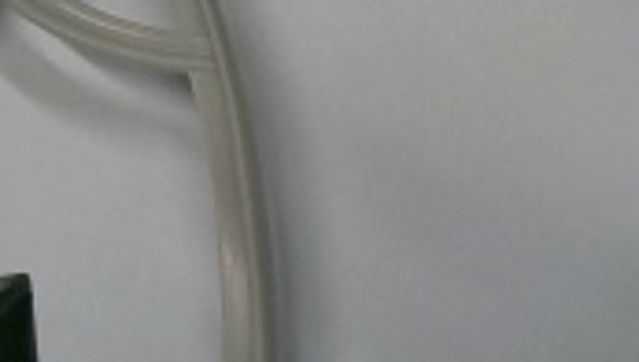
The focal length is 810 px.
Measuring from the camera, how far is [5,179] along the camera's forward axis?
0.172 meters

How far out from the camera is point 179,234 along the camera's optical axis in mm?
160

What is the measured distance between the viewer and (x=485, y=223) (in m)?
0.154

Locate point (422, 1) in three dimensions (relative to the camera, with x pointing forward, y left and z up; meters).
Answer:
(0.190, -0.024, 0.042)

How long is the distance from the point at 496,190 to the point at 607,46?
46 millimetres

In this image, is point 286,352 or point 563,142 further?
point 563,142

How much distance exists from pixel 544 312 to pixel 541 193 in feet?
0.085

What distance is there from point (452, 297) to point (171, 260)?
0.178ft

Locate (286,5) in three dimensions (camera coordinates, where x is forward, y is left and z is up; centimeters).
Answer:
(19.4, 0.8, 4.1)

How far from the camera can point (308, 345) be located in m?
0.143

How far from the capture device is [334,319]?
146 millimetres

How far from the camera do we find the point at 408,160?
16.5 centimetres

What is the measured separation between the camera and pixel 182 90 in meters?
0.181

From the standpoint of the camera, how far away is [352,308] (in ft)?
0.481

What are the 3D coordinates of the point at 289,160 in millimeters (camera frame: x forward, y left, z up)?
(168, 6, 4)

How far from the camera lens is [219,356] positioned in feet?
0.472

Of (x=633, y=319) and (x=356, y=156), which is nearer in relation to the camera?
(x=633, y=319)

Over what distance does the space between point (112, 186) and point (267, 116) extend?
36 millimetres

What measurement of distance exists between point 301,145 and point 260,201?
0.64 inches
